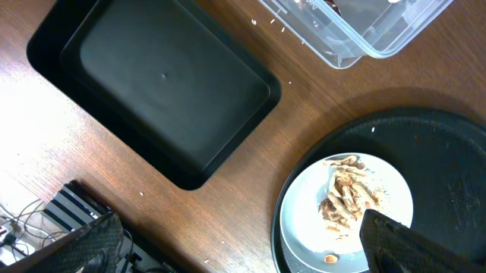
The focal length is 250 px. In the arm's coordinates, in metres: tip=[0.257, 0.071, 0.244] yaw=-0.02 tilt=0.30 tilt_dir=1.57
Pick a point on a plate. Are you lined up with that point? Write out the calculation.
Plate: pixel (304, 227)
Where the gripper would land: (244, 133)
Offset right in the image ~ 0.091 m
Offset up in the image ~ -0.141 m
Image right, in the arm's axes = (cos(yaw), sin(yaw)) = (cos(-0.02), sin(-0.02)) = (1.000, -0.020)
Image up, in the arm's axes = (-sin(yaw), cos(yaw)) = (0.020, 1.000)
Move = offset right * image right + offset up * image up = 0.091 * (1.000, -0.020) + (-0.141) * (0.020, 1.000) = (0.088, -0.143) m
New position = tip + move = (0.257, 0.071) + (0.088, -0.143) = (0.345, -0.072) m
Distance to move = sqrt(0.088**2 + (-0.143)**2) = 0.168 m
Lined up (within 0.02 m)? 0.168 >= 0.02, so no
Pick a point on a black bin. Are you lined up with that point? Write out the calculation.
Black bin: pixel (164, 83)
Where the gripper would land: (244, 133)
Offset right in the image ~ -0.109 m
Offset up in the image ~ 0.066 m
Image right, in the arm's axes = (cos(yaw), sin(yaw)) = (cos(-0.02), sin(-0.02)) = (1.000, -0.020)
Image up, in the arm's axes = (-sin(yaw), cos(yaw)) = (0.020, 1.000)
Move = offset right * image right + offset up * image up = -0.109 * (1.000, -0.020) + 0.066 * (0.020, 1.000) = (-0.108, 0.068) m
New position = tip + move = (0.257, 0.071) + (-0.108, 0.068) = (0.149, 0.139) m
Distance to move = sqrt((-0.108)**2 + 0.068**2) = 0.128 m
Lined up (within 0.02 m)? 0.128 >= 0.02, so no
